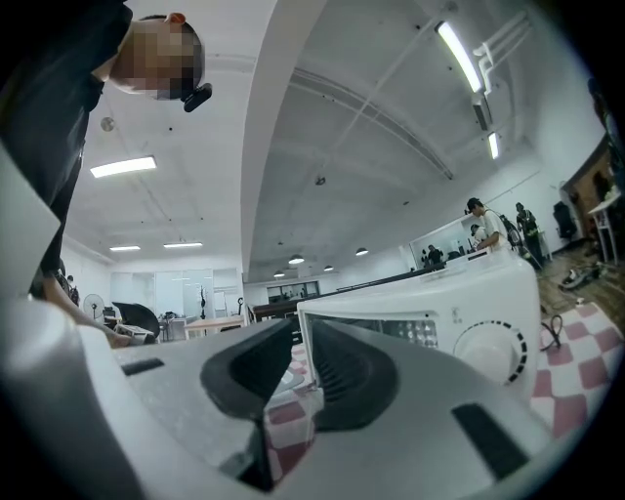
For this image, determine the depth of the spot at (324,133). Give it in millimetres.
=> About 2268 millimetres.
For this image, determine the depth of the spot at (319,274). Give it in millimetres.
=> About 7080 millimetres.
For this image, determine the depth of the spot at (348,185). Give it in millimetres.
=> About 3763 millimetres.
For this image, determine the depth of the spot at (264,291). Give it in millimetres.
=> About 7004 millimetres.
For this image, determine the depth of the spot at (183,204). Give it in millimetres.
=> About 3201 millimetres.
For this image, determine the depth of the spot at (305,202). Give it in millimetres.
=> About 4242 millimetres.
